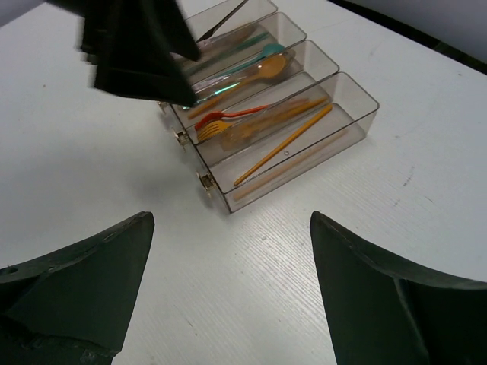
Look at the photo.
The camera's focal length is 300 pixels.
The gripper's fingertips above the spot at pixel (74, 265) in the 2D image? Yes.
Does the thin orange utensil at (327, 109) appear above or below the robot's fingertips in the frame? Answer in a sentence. In the frame, the thin orange utensil at (327, 109) is above the robot's fingertips.
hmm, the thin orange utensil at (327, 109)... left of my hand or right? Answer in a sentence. For alignment with the thin orange utensil at (327, 109), the direction of travel is right.
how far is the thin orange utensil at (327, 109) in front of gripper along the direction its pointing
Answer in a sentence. The along-axis distance from the fingertips to the thin orange utensil at (327, 109) works out to 28.5 centimetres.
